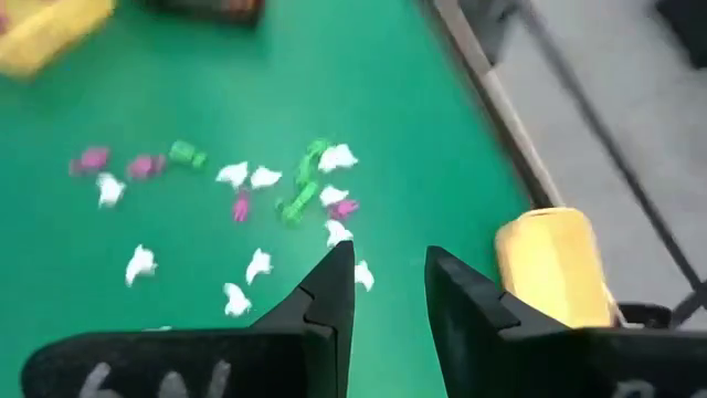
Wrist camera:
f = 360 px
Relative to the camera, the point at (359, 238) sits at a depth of 426 mm.
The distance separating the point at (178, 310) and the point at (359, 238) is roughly 204 mm.
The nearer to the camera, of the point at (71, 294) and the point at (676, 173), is the point at (71, 294).
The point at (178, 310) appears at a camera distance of 358 mm.
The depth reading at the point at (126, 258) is 355 mm.
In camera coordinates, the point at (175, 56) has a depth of 410 mm.
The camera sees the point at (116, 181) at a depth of 367 mm.
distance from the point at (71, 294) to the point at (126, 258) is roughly 55 mm
